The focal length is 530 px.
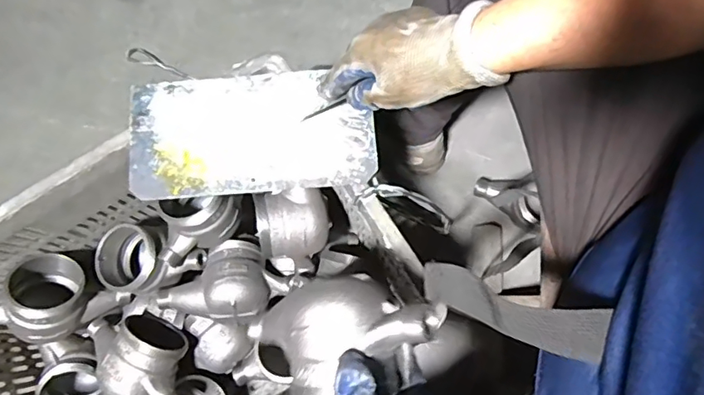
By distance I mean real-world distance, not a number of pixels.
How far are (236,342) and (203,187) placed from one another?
23.7 cm

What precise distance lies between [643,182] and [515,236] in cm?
38.2

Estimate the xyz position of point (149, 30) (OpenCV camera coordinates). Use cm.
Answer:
(-31.8, -26.3, 83.4)

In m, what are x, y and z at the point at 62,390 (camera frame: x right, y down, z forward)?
(-0.361, 0.241, 0.661)

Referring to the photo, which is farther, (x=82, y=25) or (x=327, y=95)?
(x=82, y=25)

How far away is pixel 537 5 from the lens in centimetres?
34.8

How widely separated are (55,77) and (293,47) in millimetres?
364

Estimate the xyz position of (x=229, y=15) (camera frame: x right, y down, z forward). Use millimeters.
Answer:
(-195, -290, 843)

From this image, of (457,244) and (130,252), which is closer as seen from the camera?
(130,252)

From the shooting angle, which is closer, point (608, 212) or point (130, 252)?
point (608, 212)

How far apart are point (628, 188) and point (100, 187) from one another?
49.3cm

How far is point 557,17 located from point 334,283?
0.227m

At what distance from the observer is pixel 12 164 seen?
0.796 m

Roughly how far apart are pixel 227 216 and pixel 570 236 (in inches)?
14.75

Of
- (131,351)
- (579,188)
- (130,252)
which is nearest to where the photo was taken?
(579,188)

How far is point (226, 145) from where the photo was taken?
0.514 m

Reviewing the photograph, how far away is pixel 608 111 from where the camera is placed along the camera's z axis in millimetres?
373

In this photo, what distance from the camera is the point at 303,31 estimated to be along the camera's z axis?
83.6 centimetres

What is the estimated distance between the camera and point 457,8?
466 millimetres

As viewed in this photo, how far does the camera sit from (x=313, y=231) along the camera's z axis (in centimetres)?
59.3

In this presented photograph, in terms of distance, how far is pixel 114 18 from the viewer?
2.739 ft

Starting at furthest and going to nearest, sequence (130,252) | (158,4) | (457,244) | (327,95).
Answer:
(158,4) → (457,244) → (130,252) → (327,95)

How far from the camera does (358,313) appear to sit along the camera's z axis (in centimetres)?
35.9
